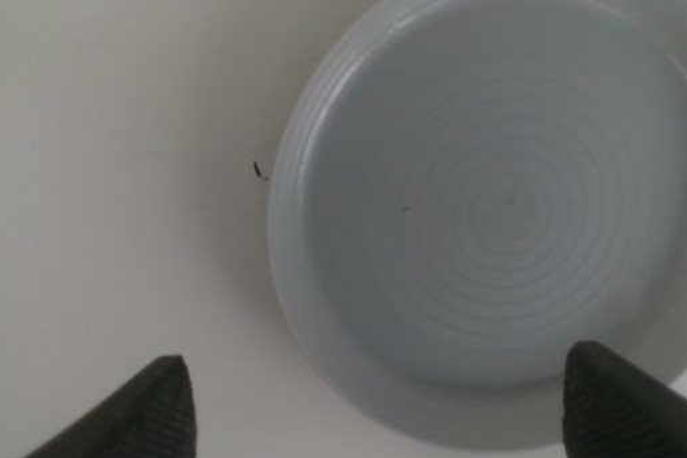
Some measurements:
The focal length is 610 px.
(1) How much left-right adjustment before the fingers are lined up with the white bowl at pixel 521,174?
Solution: right: 5.6 centimetres
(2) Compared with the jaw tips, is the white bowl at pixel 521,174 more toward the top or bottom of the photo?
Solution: top
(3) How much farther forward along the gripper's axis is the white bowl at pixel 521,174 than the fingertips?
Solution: 12.2 centimetres
